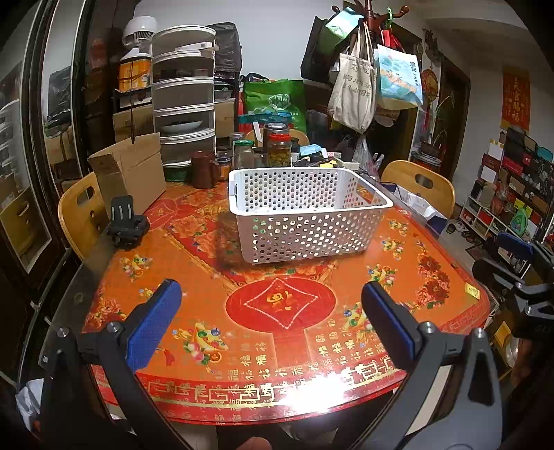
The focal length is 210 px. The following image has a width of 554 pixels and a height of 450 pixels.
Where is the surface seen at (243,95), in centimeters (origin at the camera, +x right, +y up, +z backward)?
(-17.2, 78.6, -117.8)

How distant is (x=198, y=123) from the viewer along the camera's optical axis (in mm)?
684

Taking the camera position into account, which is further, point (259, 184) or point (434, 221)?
point (434, 221)

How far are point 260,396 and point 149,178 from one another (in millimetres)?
598

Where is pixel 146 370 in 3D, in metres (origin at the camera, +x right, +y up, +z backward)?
(-0.172, -0.208, -0.201)

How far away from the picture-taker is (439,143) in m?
1.670

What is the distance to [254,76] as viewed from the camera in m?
1.250

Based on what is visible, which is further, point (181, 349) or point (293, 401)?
point (181, 349)

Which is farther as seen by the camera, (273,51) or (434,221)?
(273,51)

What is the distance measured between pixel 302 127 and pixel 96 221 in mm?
1217

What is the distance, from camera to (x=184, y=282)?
13.78 inches

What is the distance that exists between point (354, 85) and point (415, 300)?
0.966 metres

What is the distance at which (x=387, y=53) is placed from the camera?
2.250 ft

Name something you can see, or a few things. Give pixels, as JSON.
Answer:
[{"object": "white perforated plastic basket", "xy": [308, 211]}]

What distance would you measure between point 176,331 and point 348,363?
25.4cm

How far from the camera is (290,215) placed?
0.324 m

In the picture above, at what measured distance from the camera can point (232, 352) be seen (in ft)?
0.819

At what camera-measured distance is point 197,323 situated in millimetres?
284
